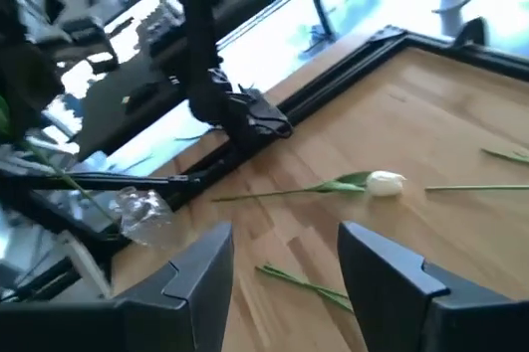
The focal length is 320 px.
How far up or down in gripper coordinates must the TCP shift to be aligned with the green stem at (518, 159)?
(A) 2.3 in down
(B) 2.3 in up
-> A
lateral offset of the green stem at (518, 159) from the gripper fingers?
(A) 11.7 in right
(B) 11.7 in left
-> A
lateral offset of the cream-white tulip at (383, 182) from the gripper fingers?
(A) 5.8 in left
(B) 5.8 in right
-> B
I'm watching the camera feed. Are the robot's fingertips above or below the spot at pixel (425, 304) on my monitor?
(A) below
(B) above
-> B
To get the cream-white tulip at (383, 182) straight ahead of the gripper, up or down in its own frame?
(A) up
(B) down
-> B
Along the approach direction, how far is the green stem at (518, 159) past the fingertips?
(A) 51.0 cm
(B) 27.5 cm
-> B
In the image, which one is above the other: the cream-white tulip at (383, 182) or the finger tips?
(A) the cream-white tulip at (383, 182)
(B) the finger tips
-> A
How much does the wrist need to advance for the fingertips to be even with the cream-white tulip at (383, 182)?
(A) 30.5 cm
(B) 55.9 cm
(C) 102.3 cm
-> A
